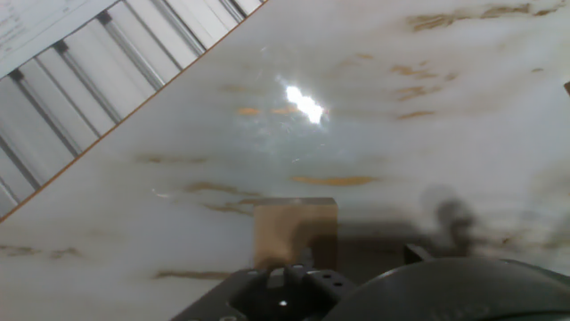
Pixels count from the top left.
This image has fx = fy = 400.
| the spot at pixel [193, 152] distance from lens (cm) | 34.0 |
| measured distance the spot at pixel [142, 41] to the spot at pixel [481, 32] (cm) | 28.3 |
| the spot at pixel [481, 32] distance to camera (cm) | 33.4 |
